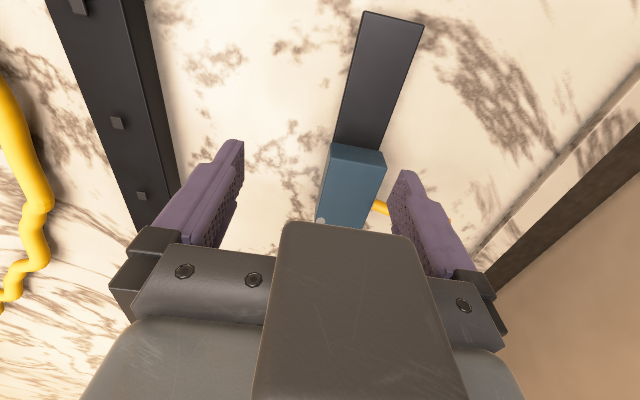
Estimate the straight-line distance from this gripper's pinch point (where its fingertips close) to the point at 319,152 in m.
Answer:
0.120

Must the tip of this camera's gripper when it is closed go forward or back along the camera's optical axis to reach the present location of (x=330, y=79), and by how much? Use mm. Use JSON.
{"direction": "forward", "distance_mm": 68}

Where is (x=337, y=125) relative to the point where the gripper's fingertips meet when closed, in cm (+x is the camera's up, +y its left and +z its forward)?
(5.7, -1.6, 8.7)

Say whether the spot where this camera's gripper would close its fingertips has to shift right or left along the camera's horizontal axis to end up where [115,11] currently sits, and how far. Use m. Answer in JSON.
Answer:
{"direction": "left", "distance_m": 0.145}

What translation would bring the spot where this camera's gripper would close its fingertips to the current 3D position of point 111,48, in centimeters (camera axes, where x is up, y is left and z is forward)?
(10.0, 16.0, 3.3)

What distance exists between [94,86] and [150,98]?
0.041 m

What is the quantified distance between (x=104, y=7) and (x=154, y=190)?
0.164 meters

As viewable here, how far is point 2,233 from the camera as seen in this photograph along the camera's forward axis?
373 mm

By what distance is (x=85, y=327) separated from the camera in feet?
1.875

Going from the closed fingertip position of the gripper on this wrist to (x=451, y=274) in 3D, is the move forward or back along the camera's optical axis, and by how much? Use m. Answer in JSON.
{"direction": "back", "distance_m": 0.061}

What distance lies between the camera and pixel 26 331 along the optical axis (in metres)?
0.595

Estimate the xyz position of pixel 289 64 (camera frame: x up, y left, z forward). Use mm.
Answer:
(119, 27, 219)

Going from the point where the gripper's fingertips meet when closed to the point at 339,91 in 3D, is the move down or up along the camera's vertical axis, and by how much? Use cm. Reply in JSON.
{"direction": "up", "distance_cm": 8.5}

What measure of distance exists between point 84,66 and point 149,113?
0.052 m

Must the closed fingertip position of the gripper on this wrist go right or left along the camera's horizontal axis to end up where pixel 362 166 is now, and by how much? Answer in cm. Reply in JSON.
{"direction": "right", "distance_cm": 3.8}

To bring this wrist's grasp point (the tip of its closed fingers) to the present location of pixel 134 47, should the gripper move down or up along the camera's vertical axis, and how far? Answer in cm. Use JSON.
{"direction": "up", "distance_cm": 10.1}

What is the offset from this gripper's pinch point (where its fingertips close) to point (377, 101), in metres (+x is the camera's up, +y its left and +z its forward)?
(0.074, -0.052, 0.071)

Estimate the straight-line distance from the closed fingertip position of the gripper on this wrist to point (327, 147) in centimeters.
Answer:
11.8

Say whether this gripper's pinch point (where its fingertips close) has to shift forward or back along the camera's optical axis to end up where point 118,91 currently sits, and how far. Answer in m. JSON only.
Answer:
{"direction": "forward", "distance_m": 0.053}

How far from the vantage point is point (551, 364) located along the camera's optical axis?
54.98 inches
